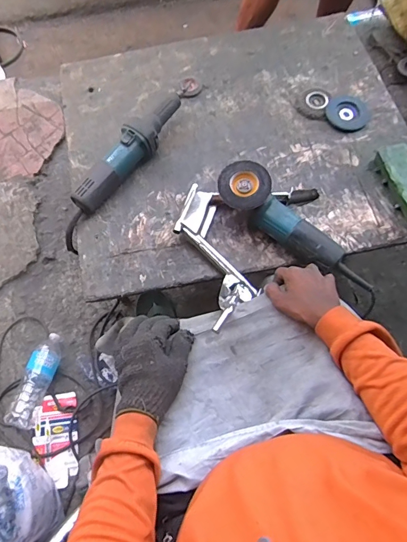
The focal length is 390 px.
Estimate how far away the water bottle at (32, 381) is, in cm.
105.9
